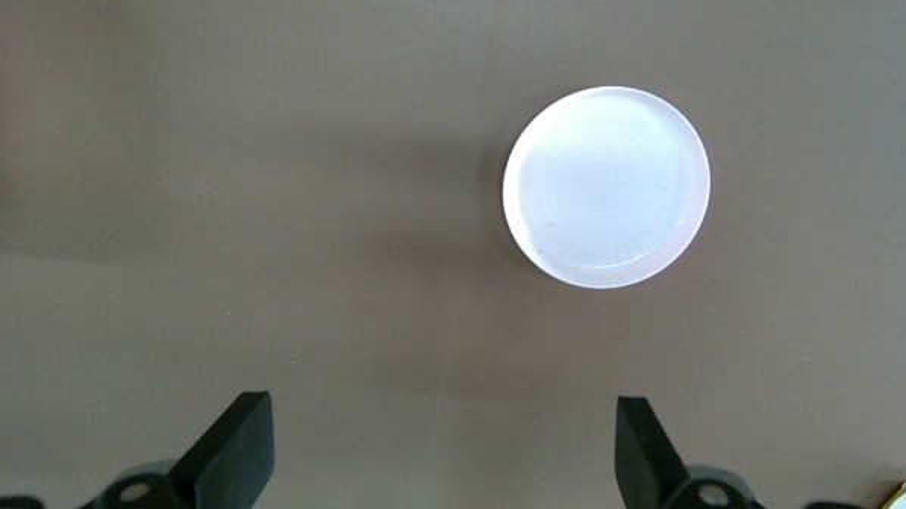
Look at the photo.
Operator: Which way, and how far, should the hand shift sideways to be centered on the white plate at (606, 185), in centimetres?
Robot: 12.2 right
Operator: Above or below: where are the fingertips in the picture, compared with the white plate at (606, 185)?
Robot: below
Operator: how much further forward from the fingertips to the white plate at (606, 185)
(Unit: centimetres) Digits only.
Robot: 37.7
